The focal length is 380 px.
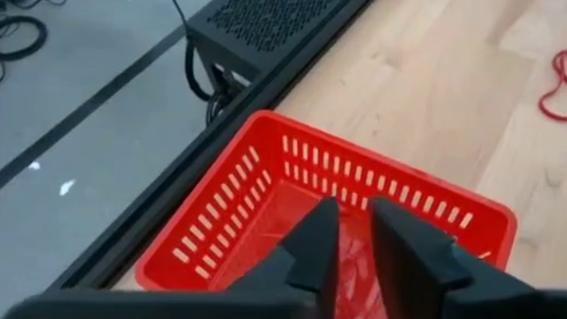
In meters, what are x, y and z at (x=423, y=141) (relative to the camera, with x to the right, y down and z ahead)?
(0.101, -0.013, 0.262)

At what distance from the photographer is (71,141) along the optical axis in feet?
4.663

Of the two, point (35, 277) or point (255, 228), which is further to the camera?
point (35, 277)

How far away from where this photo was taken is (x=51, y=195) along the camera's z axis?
1.305m

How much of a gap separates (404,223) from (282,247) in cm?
2.9

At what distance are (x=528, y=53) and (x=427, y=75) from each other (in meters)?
0.090

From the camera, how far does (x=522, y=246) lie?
8.39 inches

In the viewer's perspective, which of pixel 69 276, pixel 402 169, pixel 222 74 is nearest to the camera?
pixel 402 169

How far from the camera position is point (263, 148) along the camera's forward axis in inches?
9.19

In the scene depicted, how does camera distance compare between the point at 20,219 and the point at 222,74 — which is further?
the point at 20,219

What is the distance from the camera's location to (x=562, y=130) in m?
0.250

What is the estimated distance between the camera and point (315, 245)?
73 millimetres

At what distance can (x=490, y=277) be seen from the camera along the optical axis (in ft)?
0.193

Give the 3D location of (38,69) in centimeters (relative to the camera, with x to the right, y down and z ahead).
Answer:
(-101.8, -37.5, 165.8)

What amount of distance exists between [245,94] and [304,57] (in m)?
0.058

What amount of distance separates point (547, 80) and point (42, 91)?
1.763 m

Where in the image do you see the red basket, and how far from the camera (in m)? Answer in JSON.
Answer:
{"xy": [243, 192], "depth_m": 0.231}

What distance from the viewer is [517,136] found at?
25.3cm
